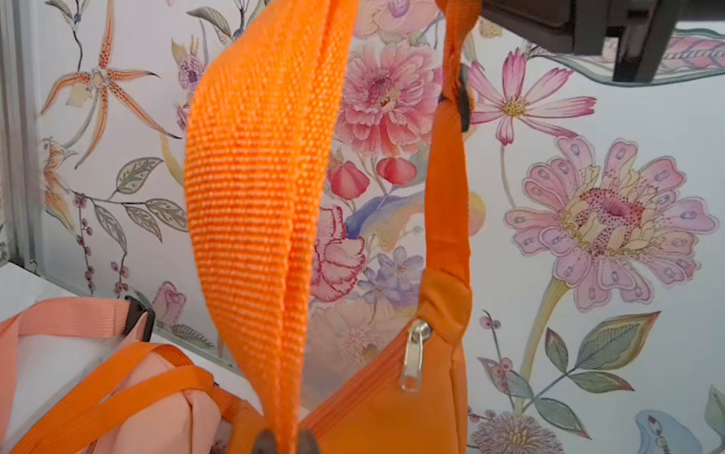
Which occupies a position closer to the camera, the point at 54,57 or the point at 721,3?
the point at 721,3

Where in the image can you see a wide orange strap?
(255, 183)

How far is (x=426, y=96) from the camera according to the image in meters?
0.455

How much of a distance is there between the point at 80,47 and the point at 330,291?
410mm

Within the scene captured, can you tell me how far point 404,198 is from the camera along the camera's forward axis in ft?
1.637

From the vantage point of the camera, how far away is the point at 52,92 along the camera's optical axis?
573 millimetres

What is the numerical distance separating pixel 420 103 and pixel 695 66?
0.678 feet

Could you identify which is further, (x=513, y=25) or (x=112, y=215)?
(x=112, y=215)

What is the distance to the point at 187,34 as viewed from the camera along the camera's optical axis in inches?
19.44

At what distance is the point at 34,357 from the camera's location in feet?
1.680

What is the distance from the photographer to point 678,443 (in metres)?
0.525

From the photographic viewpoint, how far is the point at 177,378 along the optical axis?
0.450m

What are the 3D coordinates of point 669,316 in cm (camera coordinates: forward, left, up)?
(48.2, -26.5, -7.1)

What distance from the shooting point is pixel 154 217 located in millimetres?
598

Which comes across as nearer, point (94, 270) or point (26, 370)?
point (26, 370)

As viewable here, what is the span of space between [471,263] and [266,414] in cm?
44.0

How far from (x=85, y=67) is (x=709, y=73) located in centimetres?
62.4

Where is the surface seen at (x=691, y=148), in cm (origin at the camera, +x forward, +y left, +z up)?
(42.8, -25.8, 6.1)
